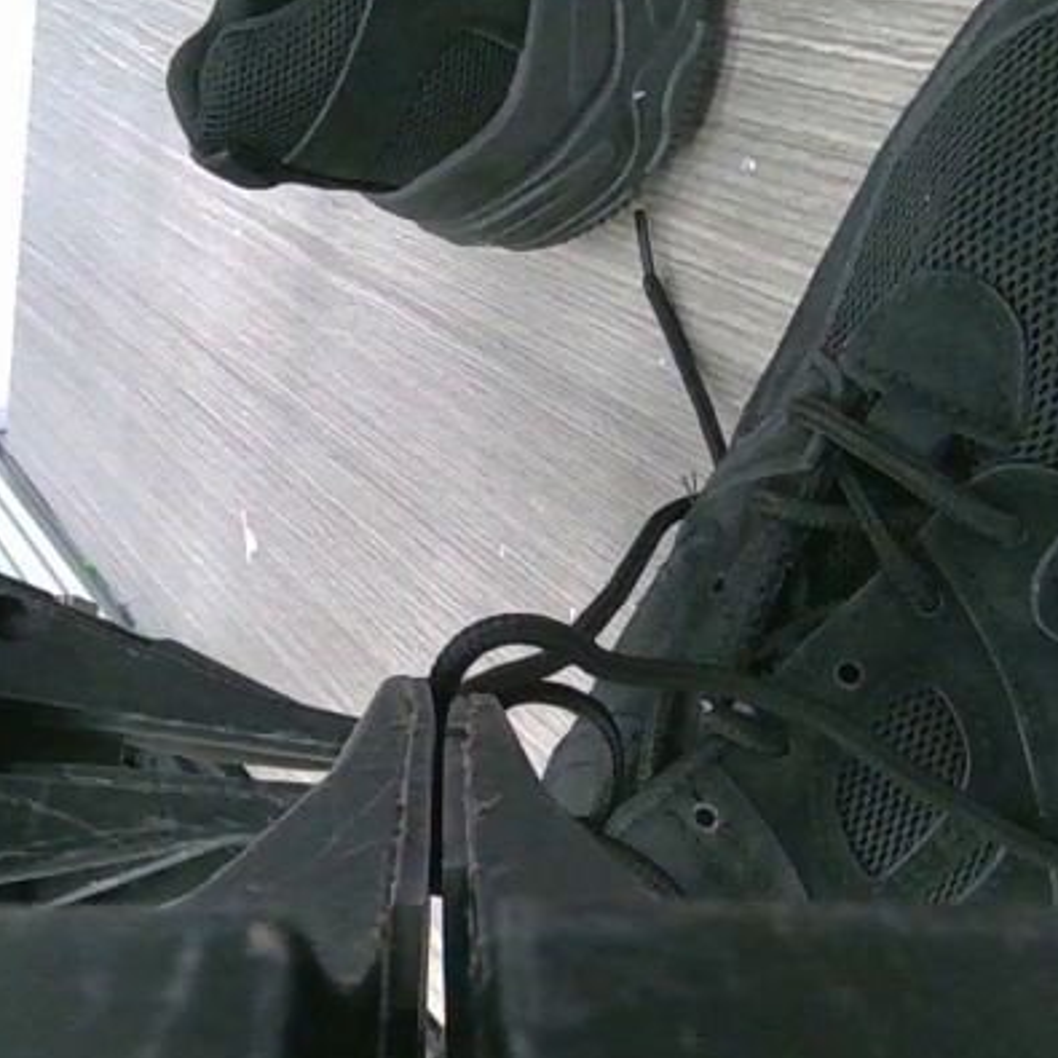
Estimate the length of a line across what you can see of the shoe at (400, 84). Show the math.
Real span ≈ 12.4 cm
Opposite edges: (170, 84), (711, 84)
Span in the image = 711 − 170 = 541 px
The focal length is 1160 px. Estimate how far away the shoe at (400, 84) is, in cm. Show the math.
Distance from the camera = focal length × real span ÷ span in the image = 1160 × 12.4 ÷ 541 = 26.6 cm
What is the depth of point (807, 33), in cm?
25.8
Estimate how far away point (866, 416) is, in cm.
17.8
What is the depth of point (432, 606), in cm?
39.3
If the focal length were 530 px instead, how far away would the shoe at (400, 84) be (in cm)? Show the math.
Distance from the camera = focal length × real span ÷ span in the image = 530 × 12.4 ÷ 541 = 12.1 cm
